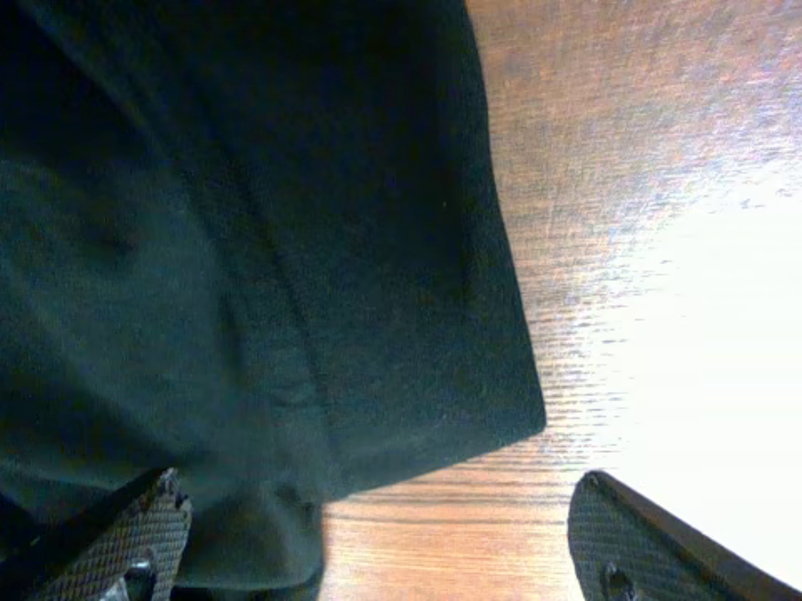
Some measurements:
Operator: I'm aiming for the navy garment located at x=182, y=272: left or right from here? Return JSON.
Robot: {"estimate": "left"}
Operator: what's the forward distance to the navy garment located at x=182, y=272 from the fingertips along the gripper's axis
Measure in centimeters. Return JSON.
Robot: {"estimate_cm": 5.9}
